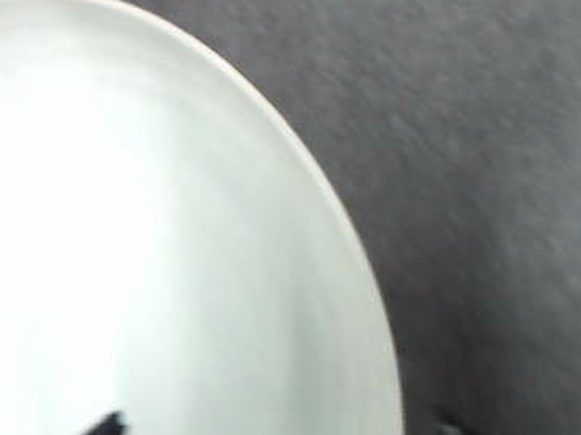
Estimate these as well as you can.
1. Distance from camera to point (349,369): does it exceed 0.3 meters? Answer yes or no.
no
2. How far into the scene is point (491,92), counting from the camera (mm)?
151 millimeters
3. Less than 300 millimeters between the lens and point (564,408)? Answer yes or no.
yes
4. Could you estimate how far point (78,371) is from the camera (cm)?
21.4 centimeters
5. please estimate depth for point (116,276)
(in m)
0.204 meters
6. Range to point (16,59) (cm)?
19.9 centimeters
